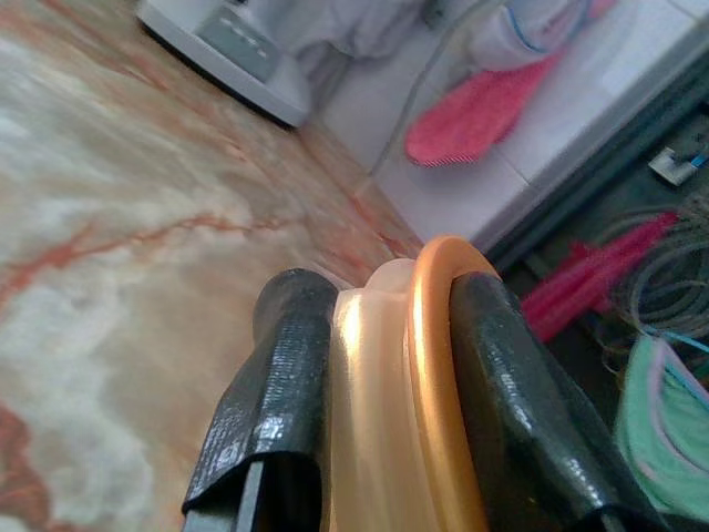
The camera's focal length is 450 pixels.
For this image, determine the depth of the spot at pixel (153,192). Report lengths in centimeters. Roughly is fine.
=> 32 cm
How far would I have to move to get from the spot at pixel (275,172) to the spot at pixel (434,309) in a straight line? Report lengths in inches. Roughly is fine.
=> 17 in
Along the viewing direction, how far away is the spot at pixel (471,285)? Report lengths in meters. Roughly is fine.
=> 0.09 m
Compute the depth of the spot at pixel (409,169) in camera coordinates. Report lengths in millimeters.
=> 829 mm
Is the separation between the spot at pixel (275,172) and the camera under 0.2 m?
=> nope
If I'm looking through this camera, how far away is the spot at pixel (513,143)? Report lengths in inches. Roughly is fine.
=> 29 in
